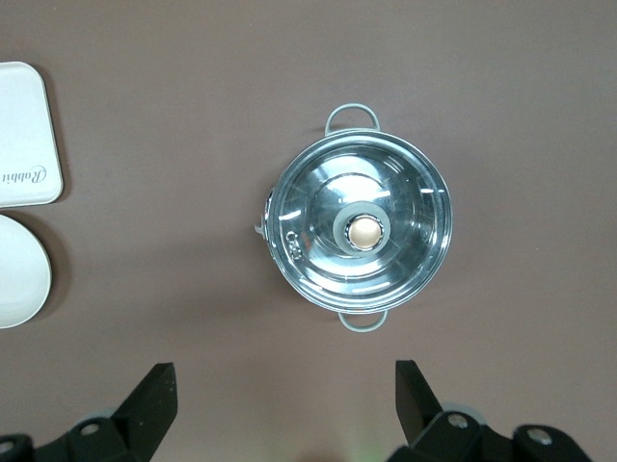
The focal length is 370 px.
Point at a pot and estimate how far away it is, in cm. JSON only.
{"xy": [357, 225], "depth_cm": 43.2}
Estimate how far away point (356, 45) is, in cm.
57.5
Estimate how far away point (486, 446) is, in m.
0.098
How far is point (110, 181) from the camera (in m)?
0.613
